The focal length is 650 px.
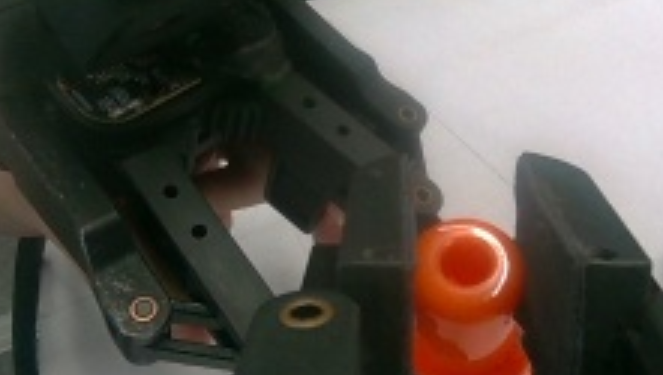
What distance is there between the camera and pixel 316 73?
0.159 m

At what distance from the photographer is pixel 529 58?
0.367 m

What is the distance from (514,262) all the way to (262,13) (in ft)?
0.292

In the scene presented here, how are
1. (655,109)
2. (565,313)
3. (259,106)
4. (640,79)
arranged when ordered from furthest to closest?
(640,79) → (655,109) → (259,106) → (565,313)

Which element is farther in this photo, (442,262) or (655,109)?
(655,109)

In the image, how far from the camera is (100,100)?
13.1 cm

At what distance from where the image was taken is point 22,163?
0.429 feet

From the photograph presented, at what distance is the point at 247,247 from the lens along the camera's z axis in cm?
28.7

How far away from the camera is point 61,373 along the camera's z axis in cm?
25.2

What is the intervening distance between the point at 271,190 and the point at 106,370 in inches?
4.46

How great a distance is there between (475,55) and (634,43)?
9.1cm

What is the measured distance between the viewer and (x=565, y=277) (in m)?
0.072

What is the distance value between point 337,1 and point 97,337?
319 millimetres

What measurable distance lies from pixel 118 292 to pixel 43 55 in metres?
0.049

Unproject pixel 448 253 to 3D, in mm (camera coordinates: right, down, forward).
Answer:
(16, 9, 89)

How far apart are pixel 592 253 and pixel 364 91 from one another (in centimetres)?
9.3

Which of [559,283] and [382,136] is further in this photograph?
[382,136]

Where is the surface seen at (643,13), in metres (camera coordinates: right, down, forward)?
(0.193, -0.108, 0.382)

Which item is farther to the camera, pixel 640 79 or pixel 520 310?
pixel 640 79

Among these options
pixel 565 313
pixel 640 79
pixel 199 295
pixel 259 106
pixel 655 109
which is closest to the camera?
pixel 565 313

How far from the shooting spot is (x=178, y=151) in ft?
0.459

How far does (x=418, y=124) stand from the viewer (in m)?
0.155

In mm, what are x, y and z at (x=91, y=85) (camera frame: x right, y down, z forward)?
(-46, -20, 131)
